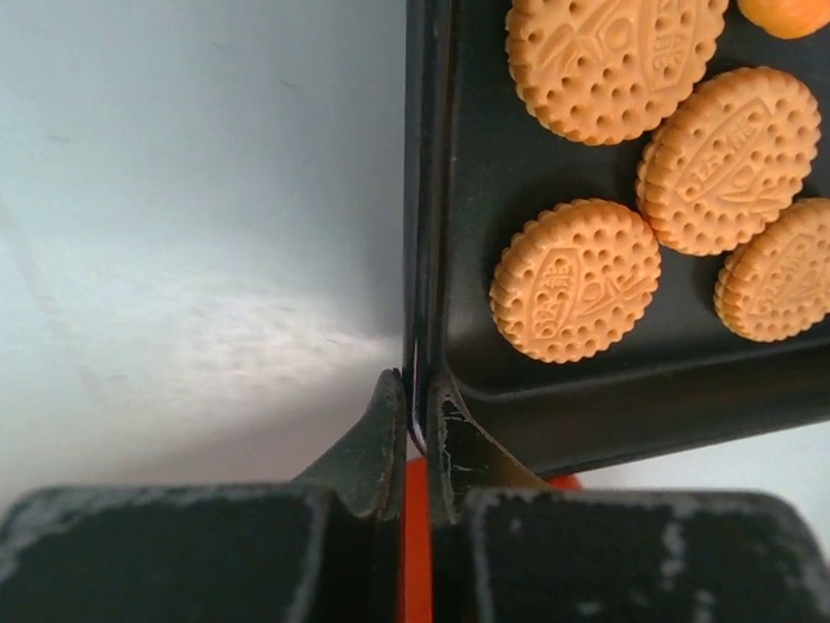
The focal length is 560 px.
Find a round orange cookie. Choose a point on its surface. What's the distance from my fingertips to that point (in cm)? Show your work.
Where the fingertips would meet: at (419, 380), depth: about 14.9 cm
Round orange cookie: at (577, 271), depth: about 13.9 cm
Forward = object depth - fingertip depth = 13.9 - 14.9 = -1.0 cm
Right of the fingertips: about 3.9 cm
Down from the fingertips: about -2.8 cm
Straight-line distance = sqrt(forward^2 + right^2 + down^2) = sqrt((-1.0)^2 + 3.9^2 + (-2.8)^2) = 4.9 cm
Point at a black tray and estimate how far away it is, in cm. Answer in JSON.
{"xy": [687, 388], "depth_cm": 18.1}
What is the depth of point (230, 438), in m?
0.163
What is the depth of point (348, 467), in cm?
8.1
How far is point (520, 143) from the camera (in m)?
0.126
